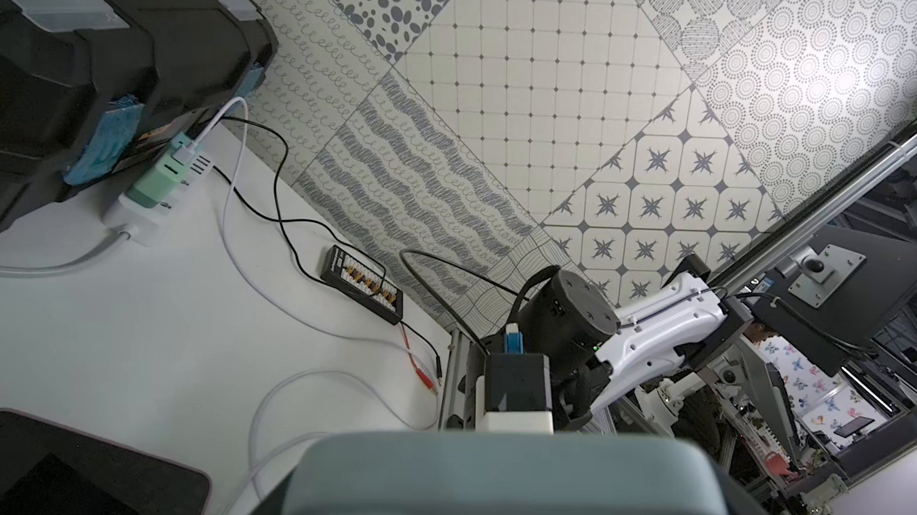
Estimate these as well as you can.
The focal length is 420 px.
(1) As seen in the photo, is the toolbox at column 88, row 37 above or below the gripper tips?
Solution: above
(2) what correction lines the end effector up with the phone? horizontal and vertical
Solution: 289 mm left, 170 mm down
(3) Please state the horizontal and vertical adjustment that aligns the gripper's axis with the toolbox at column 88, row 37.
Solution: 296 mm left, 66 mm up
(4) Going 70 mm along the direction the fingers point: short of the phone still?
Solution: yes
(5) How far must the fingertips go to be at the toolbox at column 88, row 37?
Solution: 401 mm
